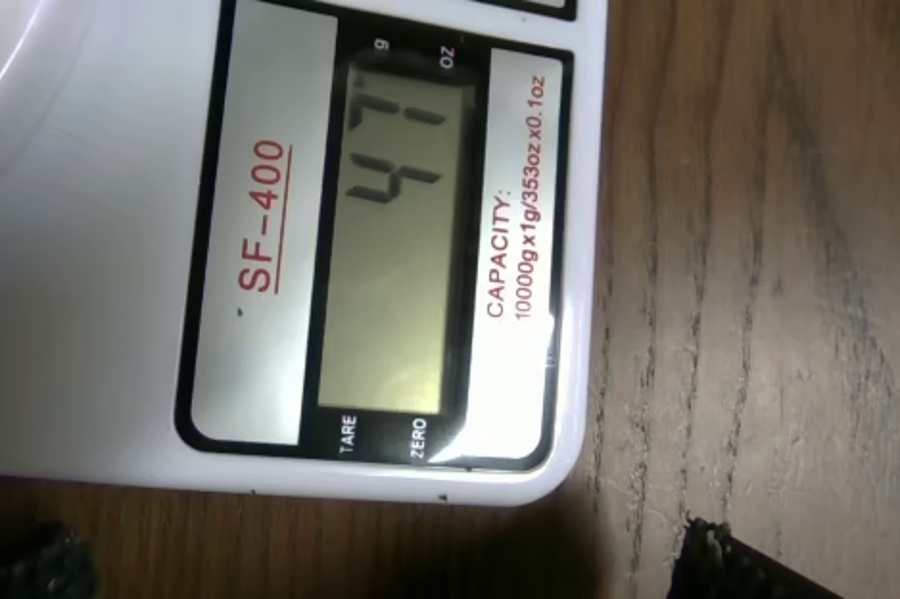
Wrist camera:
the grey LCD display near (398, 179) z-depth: 9.7 cm
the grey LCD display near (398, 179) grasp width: 1.8 cm
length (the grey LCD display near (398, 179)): 5.2 cm
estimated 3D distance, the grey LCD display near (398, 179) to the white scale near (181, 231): 3.3 cm
